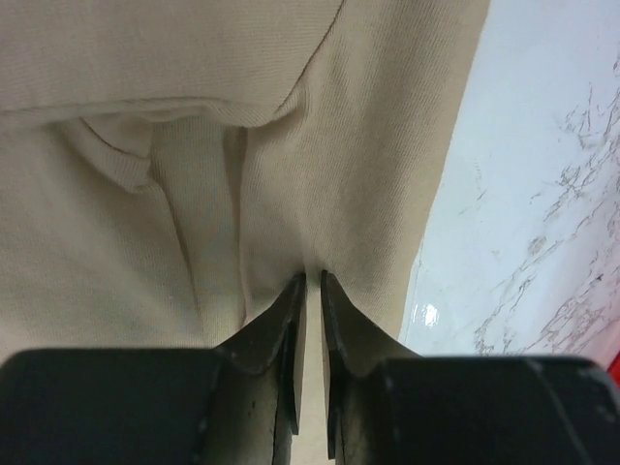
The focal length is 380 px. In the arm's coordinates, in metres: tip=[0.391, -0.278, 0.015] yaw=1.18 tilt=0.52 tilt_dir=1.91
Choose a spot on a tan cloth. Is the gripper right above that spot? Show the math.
Tan cloth: at (201, 150)
Going straight down, the gripper lands at: (308, 277)
Error right in the image ≈ -0.032 m
Error up in the image ≈ 0.055 m
Image right, in the arm's axes = (cos(yaw), sin(yaw)) = (cos(1.18), sin(1.18)) = (0.381, 0.925)
Image up, in the arm's axes = (-sin(yaw), cos(yaw)) = (-0.925, 0.381)
Move = error right × image right + error up × image up = -0.032 × (0.381, 0.925) + 0.055 × (-0.925, 0.381) = (-0.063, -0.009) m
Target = tip + move = (0.391, -0.278) + (-0.063, -0.009) = (0.328, -0.287) m
Length of the move = √((-0.063)² + (-0.009)²) = 0.064 m
Lined up (within 0.02 m)? 0.064 ≥ 0.02, so no
